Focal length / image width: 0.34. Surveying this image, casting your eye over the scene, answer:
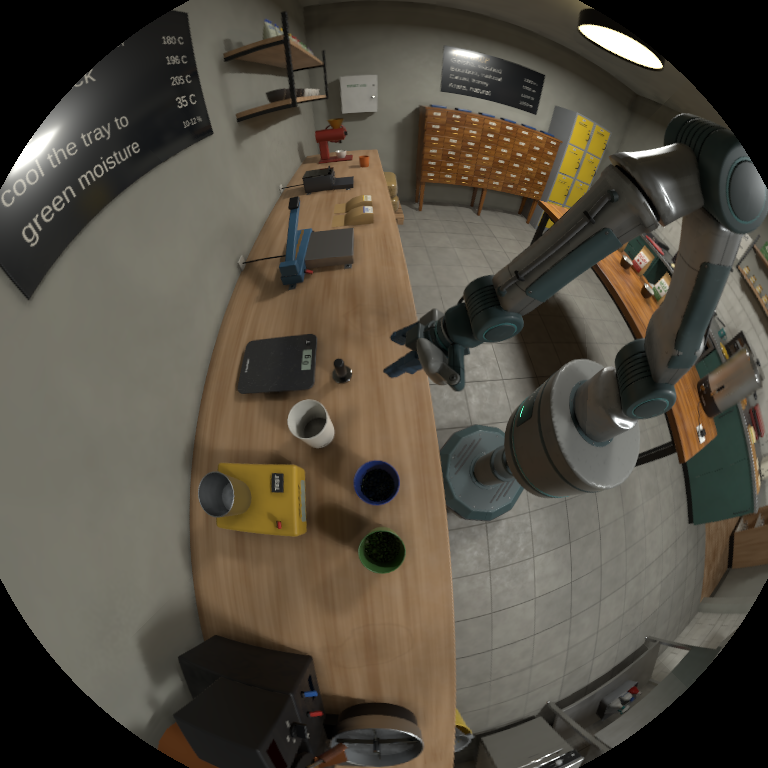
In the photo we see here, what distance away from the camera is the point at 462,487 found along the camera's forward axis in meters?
1.173

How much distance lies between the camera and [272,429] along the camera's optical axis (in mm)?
587

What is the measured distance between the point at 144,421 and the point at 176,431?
0.116m

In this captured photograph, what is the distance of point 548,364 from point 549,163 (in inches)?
100.26

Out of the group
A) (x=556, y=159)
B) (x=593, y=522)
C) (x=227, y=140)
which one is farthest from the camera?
(x=556, y=159)

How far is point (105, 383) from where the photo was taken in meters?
0.283

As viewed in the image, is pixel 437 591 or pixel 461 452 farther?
pixel 461 452

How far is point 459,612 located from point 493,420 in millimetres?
1207

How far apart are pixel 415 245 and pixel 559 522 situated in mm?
2625

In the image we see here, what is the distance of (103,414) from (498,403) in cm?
182.2

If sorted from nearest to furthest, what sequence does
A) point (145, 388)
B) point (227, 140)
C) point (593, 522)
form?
point (145, 388) → point (227, 140) → point (593, 522)

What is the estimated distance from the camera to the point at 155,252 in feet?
1.278

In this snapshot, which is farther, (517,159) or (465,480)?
(517,159)

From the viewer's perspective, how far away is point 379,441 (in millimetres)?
579

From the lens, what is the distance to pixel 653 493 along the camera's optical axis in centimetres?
119.5

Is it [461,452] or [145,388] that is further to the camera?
[461,452]

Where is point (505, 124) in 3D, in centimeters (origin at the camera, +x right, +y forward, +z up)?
(126.2, 149.7, 269.5)

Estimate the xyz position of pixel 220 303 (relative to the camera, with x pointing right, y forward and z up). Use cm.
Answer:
(-55.4, 72.9, 27.3)

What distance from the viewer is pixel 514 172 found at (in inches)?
80.37

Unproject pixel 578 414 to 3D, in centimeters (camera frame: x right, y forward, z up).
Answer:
(43.1, 46.0, -6.8)

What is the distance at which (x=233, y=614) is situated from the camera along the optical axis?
0.372 m

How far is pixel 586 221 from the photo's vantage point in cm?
15.5

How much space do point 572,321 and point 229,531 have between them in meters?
2.741
